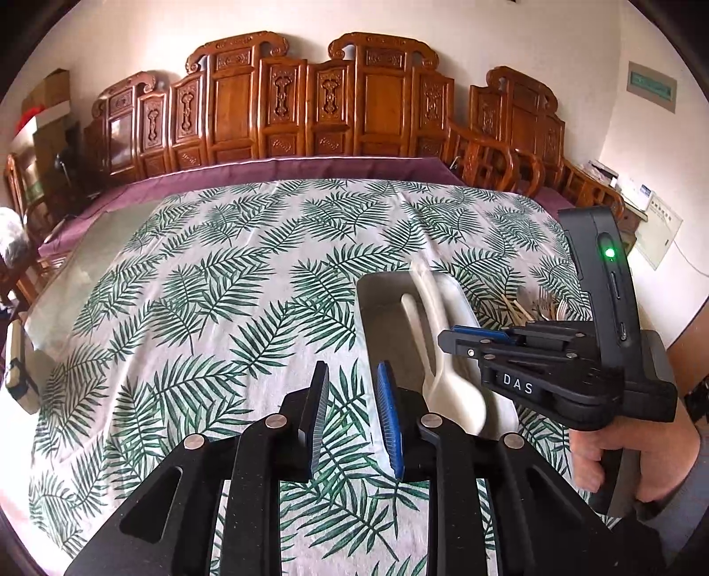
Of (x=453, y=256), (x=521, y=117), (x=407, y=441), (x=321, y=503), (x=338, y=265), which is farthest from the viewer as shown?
(x=521, y=117)

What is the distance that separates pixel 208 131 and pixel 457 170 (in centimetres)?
117.9

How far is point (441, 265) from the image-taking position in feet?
1.33

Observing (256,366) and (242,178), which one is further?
(242,178)

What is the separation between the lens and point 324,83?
0.93 meters

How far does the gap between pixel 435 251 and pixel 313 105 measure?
102.9 cm

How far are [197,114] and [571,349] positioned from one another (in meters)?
1.51

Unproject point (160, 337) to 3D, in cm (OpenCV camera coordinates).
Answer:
(-24.7, 4.6, 28.1)

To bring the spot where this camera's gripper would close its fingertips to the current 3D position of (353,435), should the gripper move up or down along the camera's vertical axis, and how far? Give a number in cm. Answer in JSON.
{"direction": "down", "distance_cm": 8.8}

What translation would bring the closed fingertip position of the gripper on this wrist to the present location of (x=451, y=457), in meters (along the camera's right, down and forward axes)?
(0.028, 0.009, -0.066)

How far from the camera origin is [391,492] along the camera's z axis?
0.631 ft

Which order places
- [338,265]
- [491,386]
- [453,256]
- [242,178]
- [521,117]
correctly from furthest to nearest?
[521,117] → [242,178] → [453,256] → [338,265] → [491,386]

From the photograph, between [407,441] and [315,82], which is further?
[315,82]

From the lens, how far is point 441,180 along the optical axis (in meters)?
0.97

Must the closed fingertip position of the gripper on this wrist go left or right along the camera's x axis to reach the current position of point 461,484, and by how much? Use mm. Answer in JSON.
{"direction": "right", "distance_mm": 28}

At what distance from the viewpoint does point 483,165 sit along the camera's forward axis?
858 mm

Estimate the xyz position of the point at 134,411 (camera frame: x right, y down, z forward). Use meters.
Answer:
(-0.242, 0.122, 0.210)

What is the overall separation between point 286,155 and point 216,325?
42.83 inches

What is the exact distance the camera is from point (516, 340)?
0.18 m

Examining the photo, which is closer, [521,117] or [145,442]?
[145,442]

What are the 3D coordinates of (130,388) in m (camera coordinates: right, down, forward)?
(-0.262, 0.102, 0.226)

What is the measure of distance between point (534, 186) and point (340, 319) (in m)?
0.88

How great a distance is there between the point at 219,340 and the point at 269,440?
25.5 centimetres

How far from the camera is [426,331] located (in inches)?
11.47

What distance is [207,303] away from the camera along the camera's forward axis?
327mm

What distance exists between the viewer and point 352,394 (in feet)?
0.85

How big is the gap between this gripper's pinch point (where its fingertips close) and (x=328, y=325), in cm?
18.8
